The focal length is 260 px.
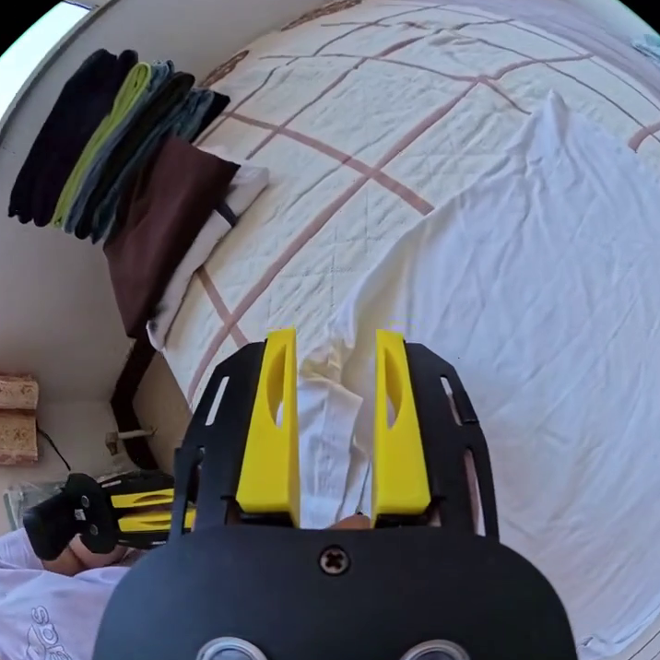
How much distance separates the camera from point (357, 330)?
178 millimetres

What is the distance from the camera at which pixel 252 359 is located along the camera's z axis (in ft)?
0.325

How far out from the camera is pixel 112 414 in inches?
45.27

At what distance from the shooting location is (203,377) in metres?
0.244

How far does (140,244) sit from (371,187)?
26.8cm

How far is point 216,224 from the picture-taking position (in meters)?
0.240

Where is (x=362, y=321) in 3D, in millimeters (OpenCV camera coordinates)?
(23, -6, 178)

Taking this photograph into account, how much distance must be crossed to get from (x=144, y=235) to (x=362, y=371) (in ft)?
0.985

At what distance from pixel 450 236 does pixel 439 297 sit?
0.156 feet

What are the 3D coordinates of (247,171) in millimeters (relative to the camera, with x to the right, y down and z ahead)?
(-85, -165, 238)

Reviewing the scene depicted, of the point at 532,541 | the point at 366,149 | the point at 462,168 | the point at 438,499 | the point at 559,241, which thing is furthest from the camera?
the point at 366,149

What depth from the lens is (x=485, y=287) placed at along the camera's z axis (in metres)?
0.152

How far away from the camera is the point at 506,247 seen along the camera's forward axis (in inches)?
5.96

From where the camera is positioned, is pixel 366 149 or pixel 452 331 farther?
pixel 366 149

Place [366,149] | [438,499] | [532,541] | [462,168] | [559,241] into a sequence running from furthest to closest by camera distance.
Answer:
[366,149]
[462,168]
[559,241]
[532,541]
[438,499]

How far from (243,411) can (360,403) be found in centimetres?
10.1

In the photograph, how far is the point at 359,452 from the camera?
0.520ft

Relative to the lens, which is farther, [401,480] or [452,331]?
[452,331]

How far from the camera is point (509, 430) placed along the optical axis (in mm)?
127

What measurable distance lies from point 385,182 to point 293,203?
3.40 inches

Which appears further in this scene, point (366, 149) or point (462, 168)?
point (366, 149)

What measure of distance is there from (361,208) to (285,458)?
196mm

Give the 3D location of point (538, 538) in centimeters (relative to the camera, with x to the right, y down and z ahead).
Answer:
(14.1, 13.3, 9.8)
